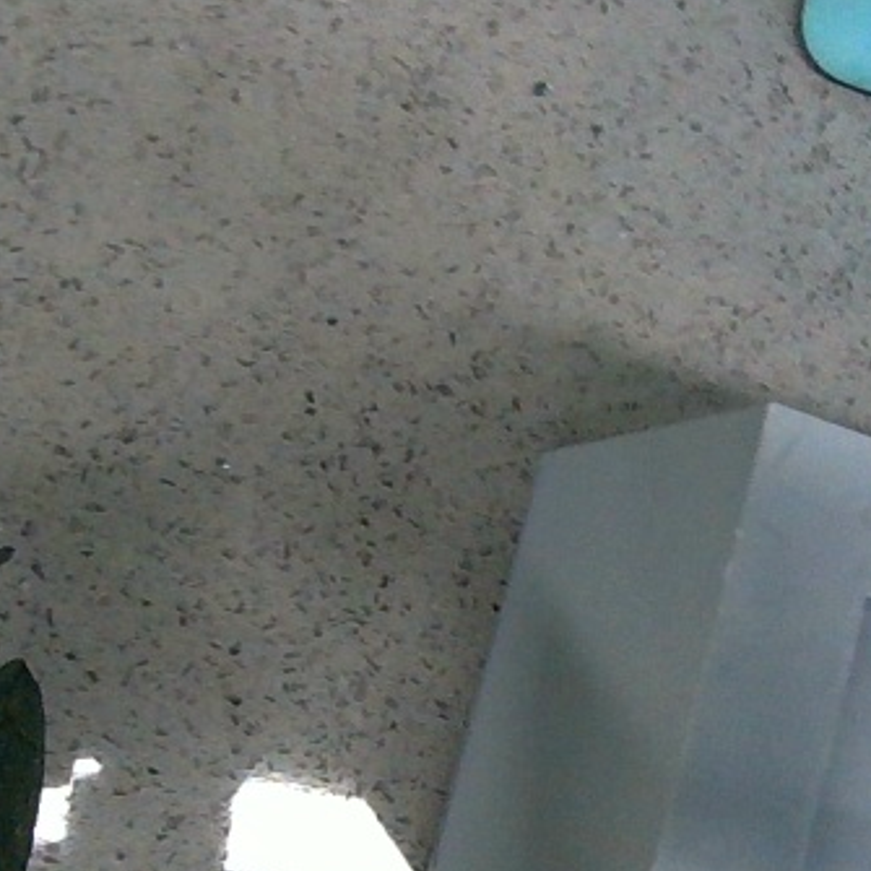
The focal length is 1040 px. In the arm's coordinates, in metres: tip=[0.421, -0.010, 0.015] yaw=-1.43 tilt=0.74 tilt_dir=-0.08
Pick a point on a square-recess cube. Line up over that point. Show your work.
Square-recess cube: pixel (692, 869)
Where the gripper would land: (310, 697)
Error right in the image: about 0.036 m
Error up in the image: about -0.020 m
Image right, in the arm's axes = (cos(yaw), sin(yaw)) = (cos(-1.43), sin(-1.43)) = (0.140, -0.990)
Image up, in the arm's axes = (-sin(yaw), cos(yaw)) = (0.990, 0.140)
Move = error right * image right + error up * image up = 0.036 * (0.140, -0.990) + (-0.020) * (0.990, 0.140) = (-0.015, -0.038) m
New position = tip + move = (0.421, -0.010) + (-0.015, -0.038) = (0.406, -0.048) m
Distance to move = sqrt((-0.015)^2 + (-0.038)^2) = 0.041 m
Lined up already (within 0.02 m)? 0.041 >= 0.02, so no
